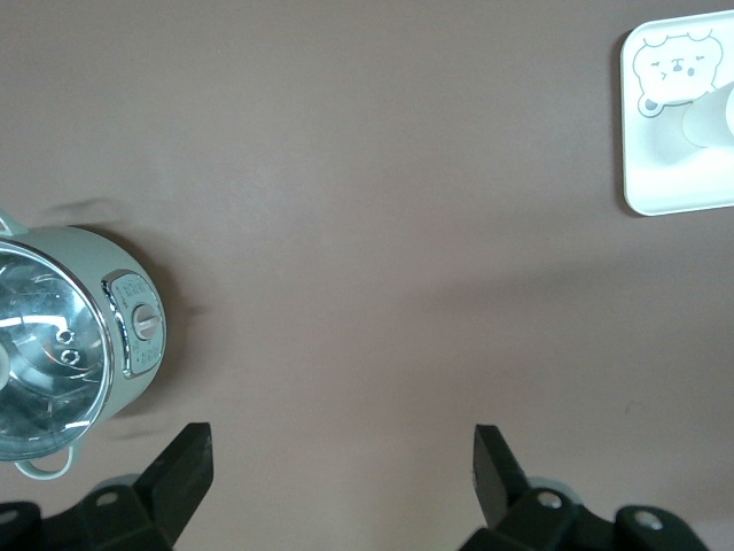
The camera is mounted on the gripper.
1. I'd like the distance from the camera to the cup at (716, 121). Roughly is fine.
about 47cm
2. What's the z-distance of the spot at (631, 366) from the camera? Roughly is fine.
about 59cm
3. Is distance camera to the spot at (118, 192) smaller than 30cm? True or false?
false
